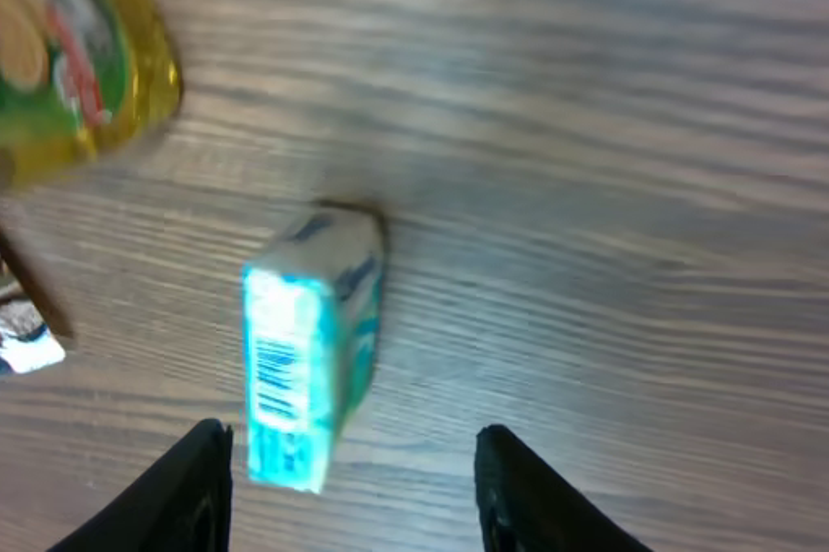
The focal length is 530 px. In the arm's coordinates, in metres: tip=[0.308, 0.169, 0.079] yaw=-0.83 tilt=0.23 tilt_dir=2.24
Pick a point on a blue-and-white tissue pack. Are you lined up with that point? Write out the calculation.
Blue-and-white tissue pack: pixel (312, 278)
Where the gripper would land: (428, 259)
Offset right in the image ≈ -0.023 m
Offset up in the image ≈ 0.013 m, ignoring height (the point only appears below the landing spot because of the viewpoint)
Image right, in the arm's axes = (cos(yaw), sin(yaw)) = (cos(-0.83), sin(-0.83)) = (0.675, -0.738)
Image up, in the arm's axes = (-sin(yaw), cos(yaw)) = (0.738, 0.675)
Move = offset right × image right + offset up × image up = -0.023 × (0.675, -0.738) + 0.013 × (0.738, 0.675) = (-0.006, 0.026) m
Target = tip + move = (0.308, 0.169) + (-0.006, 0.026) = (0.302, 0.195) m
Distance to move = √((-0.006)² + 0.026²) = 0.027 m
Lined up (within 0.02 m)? 0.027 ≥ 0.02, so no
